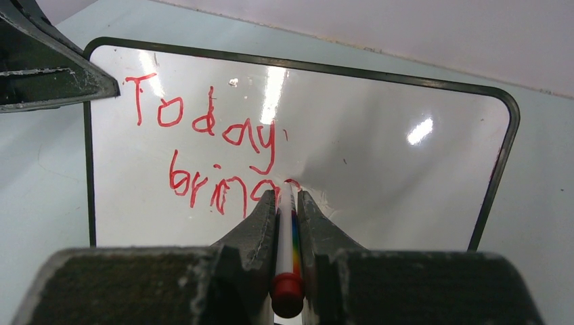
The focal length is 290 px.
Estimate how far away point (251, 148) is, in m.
0.21
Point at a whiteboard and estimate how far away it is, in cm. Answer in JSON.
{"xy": [226, 123], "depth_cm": 20.6}
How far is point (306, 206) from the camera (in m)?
0.12
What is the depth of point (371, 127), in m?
0.19
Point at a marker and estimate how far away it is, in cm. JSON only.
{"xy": [288, 290], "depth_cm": 7.2}
